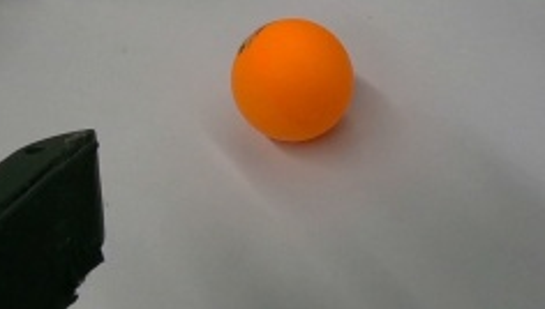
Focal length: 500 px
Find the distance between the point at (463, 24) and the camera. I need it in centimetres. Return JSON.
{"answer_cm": 19.7}
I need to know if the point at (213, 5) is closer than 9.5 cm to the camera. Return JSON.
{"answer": false}
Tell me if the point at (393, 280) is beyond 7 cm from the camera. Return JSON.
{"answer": true}
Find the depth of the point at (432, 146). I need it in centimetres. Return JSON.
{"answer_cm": 16.7}
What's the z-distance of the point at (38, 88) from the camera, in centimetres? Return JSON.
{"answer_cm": 20.6}
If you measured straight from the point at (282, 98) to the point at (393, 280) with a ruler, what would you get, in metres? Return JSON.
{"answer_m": 0.061}
